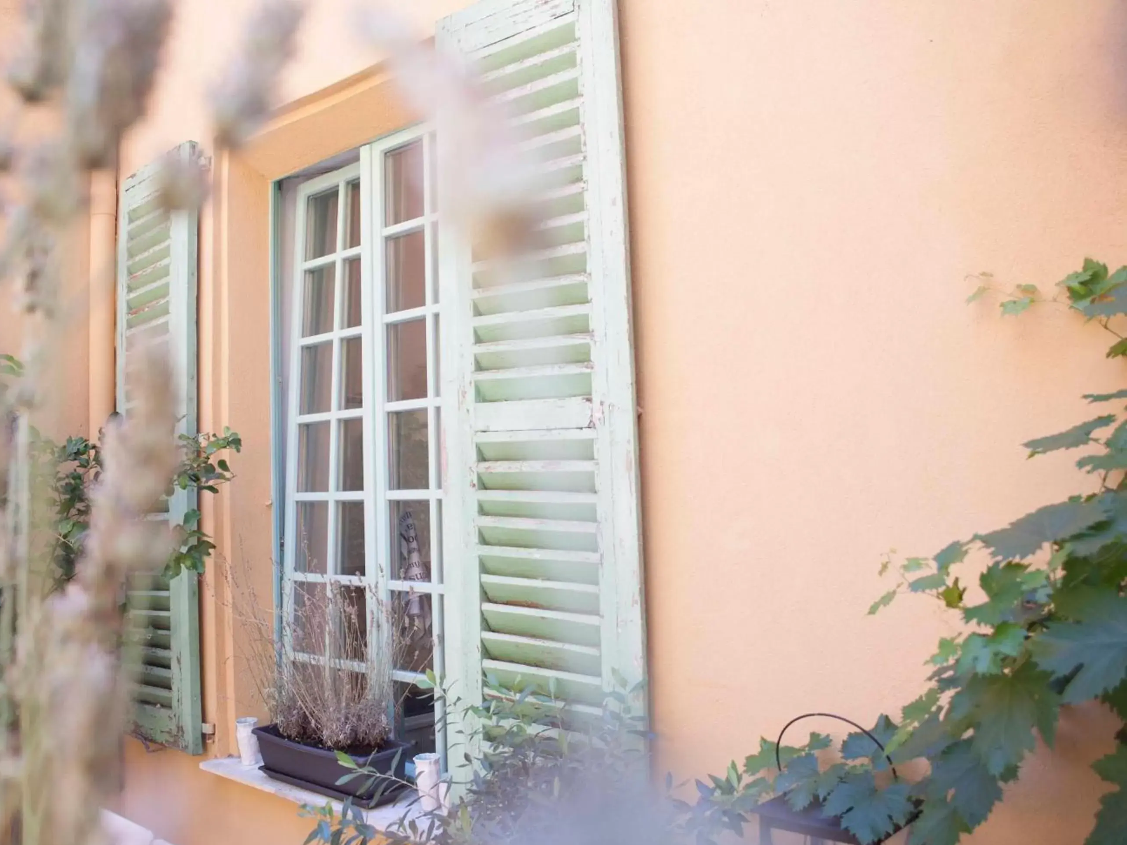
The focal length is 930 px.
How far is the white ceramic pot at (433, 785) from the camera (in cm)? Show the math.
Edge pixels: (426, 753), (434, 810)
Physical span: about 16.7 cm
Span in pixels = sqrt((434 - 426)^2 + (810 - 753)^2) = 58 px
Distance = focal length * physical span / span in pixels = 930 * 16.7 / 58 = 267.8 cm
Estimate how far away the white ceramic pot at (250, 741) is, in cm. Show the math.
Edge pixels: (246, 716), (250, 766)
Physical span: about 17.3 cm
Span in pixels = sqrt((250 - 246)^2 + (766 - 716)^2) = 50 px
Distance = focal length * physical span / span in pixels = 930 * 17.3 / 50 = 321.8 cm
